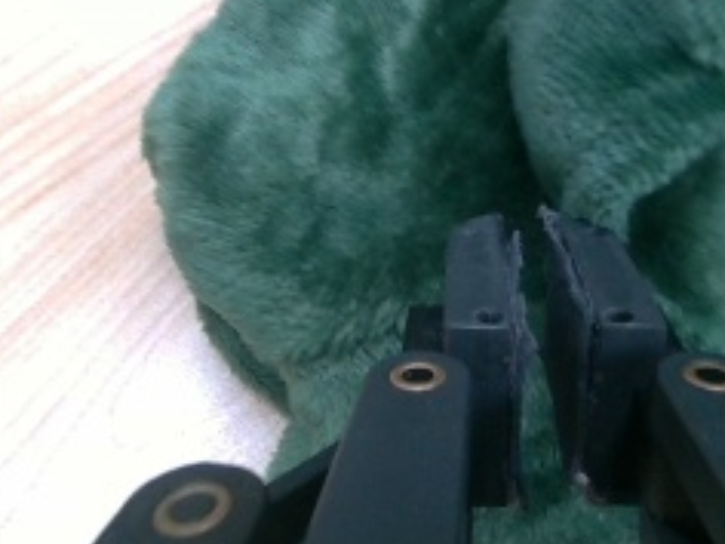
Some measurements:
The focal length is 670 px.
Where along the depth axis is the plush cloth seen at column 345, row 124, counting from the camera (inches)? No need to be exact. Close to 5 inches.
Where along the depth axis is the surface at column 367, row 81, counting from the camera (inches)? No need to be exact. Close to 5 inches.
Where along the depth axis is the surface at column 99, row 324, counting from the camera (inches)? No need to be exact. Close to 6 inches.
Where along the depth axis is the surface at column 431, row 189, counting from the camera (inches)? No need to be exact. Close to 5 inches.
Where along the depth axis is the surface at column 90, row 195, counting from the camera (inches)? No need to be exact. Close to 7 inches.
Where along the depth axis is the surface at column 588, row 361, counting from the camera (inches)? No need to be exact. Close to 3 inches.
